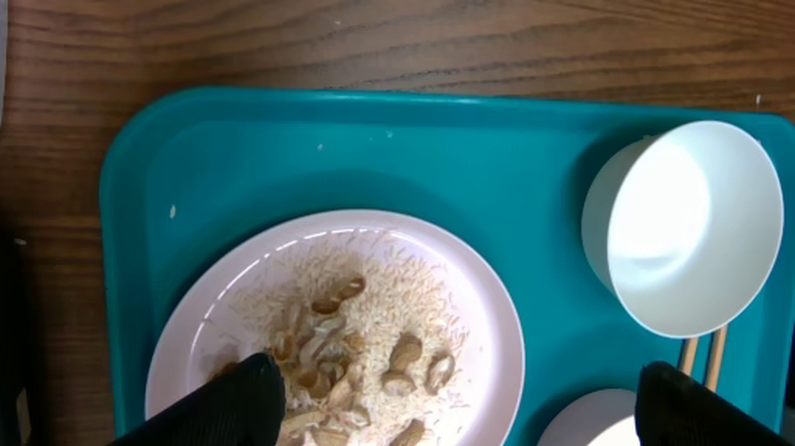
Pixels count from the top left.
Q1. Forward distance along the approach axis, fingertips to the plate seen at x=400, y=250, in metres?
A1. 0.149

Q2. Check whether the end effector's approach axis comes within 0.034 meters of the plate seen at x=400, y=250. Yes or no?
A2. No

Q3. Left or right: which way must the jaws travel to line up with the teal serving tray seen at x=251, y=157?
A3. left

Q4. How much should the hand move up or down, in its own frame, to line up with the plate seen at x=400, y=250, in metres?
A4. down: 0.062

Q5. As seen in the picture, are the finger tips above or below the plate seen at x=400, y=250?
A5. Below

